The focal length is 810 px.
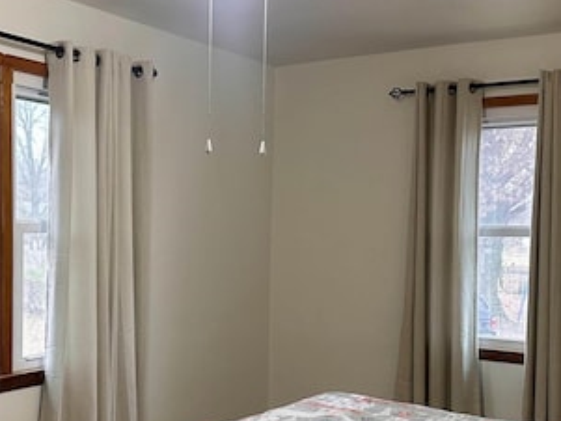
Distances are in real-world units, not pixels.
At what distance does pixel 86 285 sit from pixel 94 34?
1.27 m

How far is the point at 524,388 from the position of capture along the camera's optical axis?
431cm

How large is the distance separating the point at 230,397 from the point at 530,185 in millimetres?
2165

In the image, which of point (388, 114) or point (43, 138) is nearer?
point (43, 138)

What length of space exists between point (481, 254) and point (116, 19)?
238 cm

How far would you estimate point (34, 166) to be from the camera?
12.2 feet

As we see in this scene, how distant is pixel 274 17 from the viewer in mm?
4163

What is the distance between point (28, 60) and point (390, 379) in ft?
9.18

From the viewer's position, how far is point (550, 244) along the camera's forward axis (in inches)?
169

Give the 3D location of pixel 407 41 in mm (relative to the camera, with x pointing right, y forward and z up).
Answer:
(711, 4732, 951)

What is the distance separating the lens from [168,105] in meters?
4.53

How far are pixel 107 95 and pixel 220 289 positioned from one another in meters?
1.54

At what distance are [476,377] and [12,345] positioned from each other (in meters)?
2.50

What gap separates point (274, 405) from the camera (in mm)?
5334

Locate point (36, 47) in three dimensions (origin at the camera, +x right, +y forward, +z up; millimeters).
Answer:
(-1112, 3660, 740)

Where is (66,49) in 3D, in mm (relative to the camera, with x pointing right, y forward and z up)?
(-987, 3711, 739)

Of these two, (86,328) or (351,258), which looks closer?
(86,328)

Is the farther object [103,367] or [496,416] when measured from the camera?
[496,416]

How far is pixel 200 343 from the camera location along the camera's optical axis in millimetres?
4749

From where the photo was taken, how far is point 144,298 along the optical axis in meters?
4.11

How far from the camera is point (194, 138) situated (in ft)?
15.5
